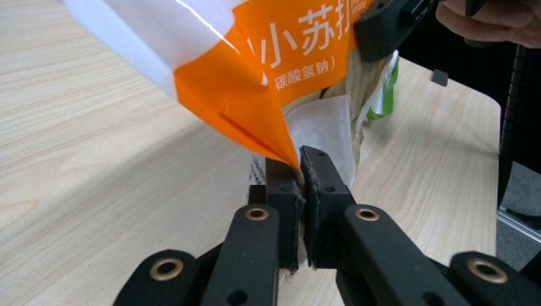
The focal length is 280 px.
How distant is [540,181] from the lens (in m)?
1.292

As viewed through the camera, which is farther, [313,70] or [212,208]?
[212,208]

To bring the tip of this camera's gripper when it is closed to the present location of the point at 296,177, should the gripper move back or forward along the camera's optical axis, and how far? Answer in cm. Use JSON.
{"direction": "back", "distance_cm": 2.4}

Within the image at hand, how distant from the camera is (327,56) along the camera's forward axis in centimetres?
8.9

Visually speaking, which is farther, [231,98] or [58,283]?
[58,283]

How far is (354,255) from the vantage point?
0.065 metres

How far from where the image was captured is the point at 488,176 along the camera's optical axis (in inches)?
9.73

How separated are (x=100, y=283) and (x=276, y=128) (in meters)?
0.121

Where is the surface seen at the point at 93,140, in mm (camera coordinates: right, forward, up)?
(-122, 189, 9)

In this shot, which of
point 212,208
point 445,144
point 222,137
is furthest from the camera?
point 445,144

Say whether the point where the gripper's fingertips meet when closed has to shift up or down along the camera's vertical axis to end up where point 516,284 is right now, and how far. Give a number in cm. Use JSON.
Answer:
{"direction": "down", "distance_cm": 1.7}

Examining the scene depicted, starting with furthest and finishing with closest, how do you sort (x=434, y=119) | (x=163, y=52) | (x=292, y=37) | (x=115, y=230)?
(x=434, y=119)
(x=115, y=230)
(x=292, y=37)
(x=163, y=52)

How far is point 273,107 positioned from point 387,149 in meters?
0.203

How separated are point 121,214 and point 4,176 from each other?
0.072 metres

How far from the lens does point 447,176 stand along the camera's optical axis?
0.236 meters

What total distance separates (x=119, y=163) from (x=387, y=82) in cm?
23.3

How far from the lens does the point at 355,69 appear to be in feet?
0.411

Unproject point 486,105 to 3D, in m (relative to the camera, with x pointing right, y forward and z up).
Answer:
(0.279, 0.355, 0.062)

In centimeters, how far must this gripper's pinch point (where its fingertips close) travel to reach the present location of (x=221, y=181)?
8.5

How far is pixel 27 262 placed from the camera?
0.131 m

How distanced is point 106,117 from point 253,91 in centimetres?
18.4

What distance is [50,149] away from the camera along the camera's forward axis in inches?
6.99

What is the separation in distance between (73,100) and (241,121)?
20.6 cm

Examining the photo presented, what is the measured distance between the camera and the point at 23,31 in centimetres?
26.7

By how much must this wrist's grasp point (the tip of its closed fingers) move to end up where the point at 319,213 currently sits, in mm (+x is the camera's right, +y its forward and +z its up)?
(4, -35, -10)

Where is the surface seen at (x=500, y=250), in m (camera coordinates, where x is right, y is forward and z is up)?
(0.815, 0.973, -0.345)

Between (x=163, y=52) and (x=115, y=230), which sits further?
(x=115, y=230)
